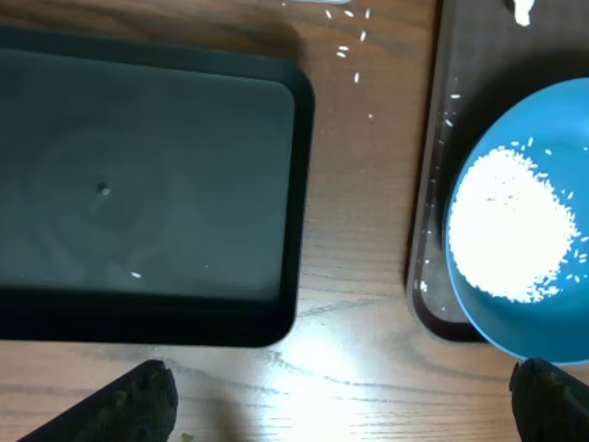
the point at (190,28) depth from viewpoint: 30.3cm
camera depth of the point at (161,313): 33.1cm
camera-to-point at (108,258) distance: 32.4cm
